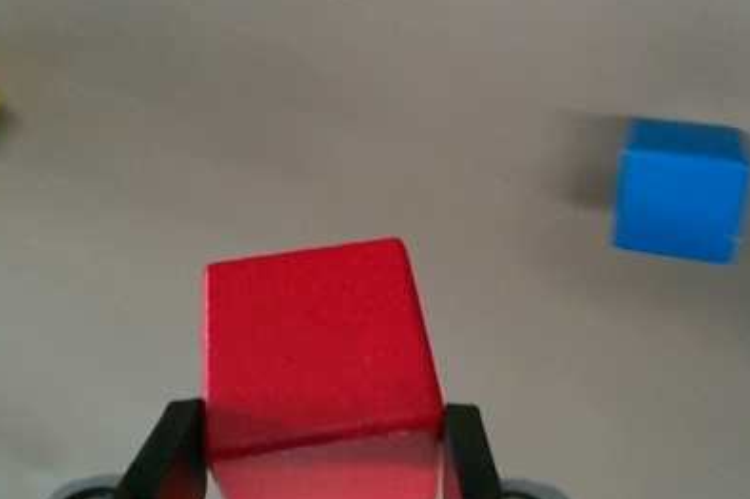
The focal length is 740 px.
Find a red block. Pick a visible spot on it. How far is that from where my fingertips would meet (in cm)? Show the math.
Where the fingertips would meet: at (329, 444), depth ≈ 16.4 cm
Red block: at (320, 374), depth ≈ 15.6 cm
Ahead = object depth - fingertip depth = 15.6 - 16.4 = -0.8 cm
Right of the fingertips ≈ -0.1 cm
Down from the fingertips ≈ -1.8 cm
Distance = √(ahead² + right² + down²) = √((-0.8)² + (-0.1)² + (-1.8)²) = 2.0 cm
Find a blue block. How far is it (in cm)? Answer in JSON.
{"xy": [682, 191], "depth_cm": 31.4}
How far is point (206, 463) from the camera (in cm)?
14.5
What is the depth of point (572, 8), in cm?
34.8
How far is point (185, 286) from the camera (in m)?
0.507
